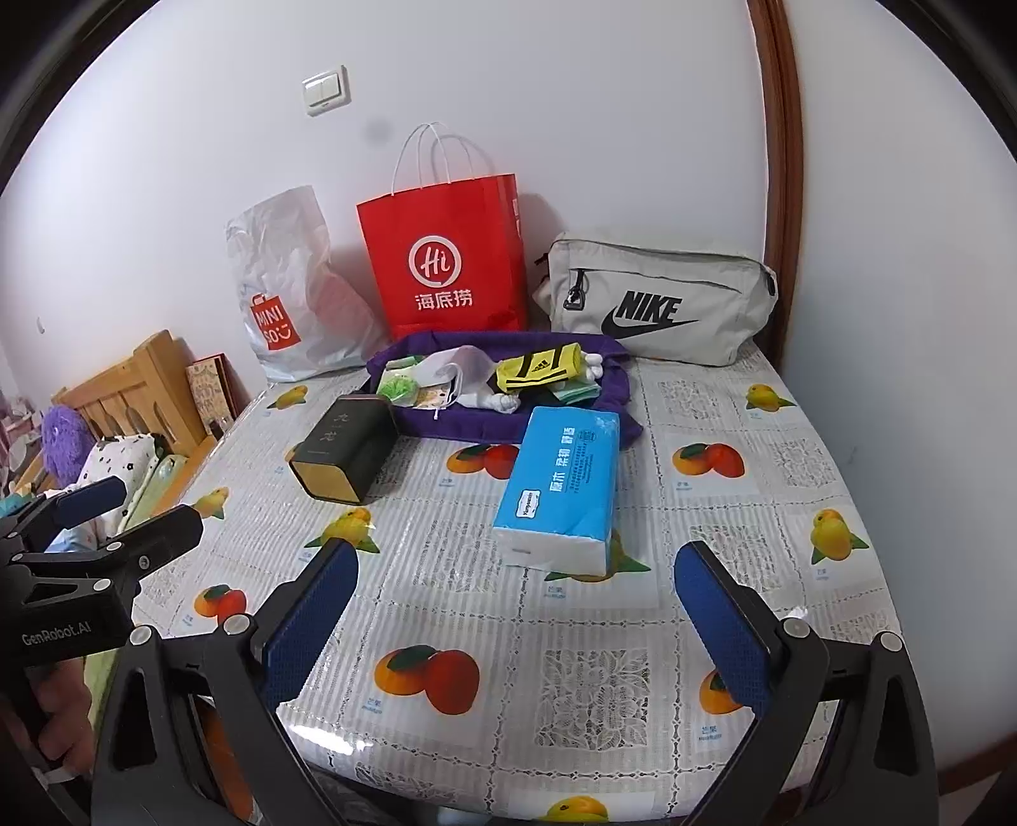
To grasp the blue tissue pack, the gripper must open about 87 mm.
The blue tissue pack is at a depth of 287 mm.
By my estimate, the red paper bag at (443, 244) is 527 mm from the camera.
